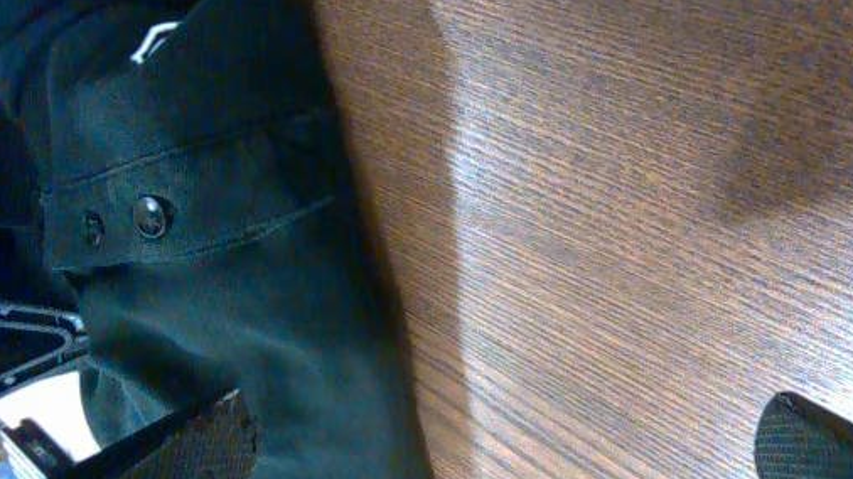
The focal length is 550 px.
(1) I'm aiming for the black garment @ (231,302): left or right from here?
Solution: Hmm, left.
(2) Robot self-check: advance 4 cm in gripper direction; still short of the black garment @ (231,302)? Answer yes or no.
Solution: yes
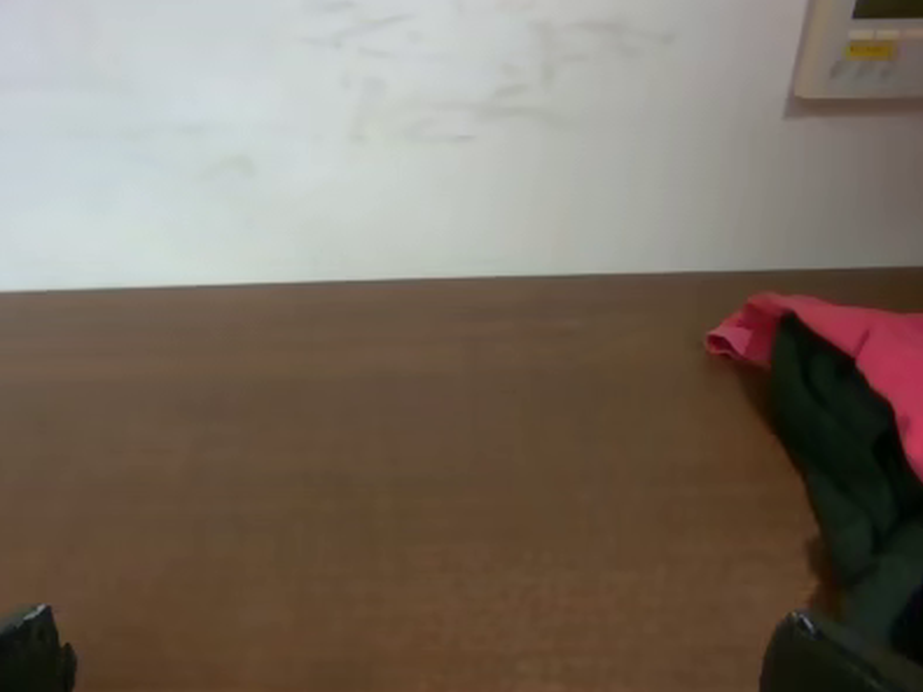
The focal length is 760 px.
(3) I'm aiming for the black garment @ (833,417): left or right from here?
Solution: Hmm, right.
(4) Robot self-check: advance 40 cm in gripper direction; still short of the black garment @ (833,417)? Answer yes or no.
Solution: no
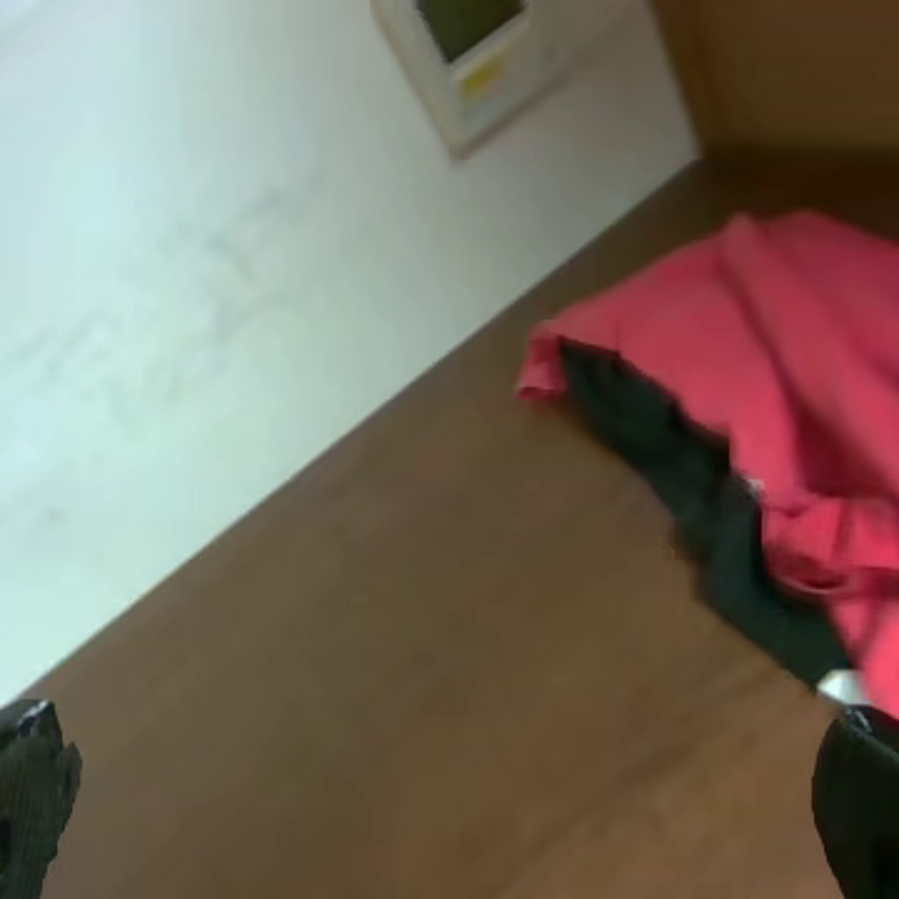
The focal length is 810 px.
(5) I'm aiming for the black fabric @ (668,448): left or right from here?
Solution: Hmm, right.
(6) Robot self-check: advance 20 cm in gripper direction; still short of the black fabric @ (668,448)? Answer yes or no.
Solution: yes
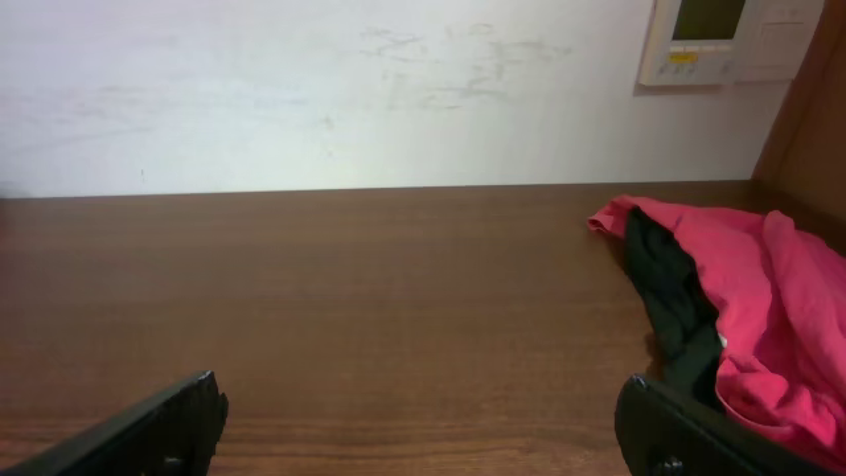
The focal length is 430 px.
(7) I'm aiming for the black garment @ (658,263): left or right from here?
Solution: Hmm, right.
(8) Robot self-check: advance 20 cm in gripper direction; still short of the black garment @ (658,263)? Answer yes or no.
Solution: yes
